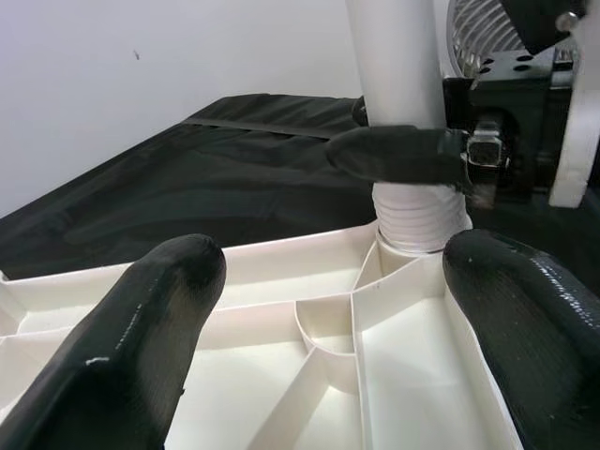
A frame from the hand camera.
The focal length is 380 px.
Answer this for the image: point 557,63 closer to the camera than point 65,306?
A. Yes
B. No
A
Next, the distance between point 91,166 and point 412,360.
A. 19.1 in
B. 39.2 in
A
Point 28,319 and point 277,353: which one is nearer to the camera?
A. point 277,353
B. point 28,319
A
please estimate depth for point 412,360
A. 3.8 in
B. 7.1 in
B
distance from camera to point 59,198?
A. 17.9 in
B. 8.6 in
A
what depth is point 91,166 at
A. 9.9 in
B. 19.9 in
B
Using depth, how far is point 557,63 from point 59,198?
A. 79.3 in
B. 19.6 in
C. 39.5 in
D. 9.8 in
B
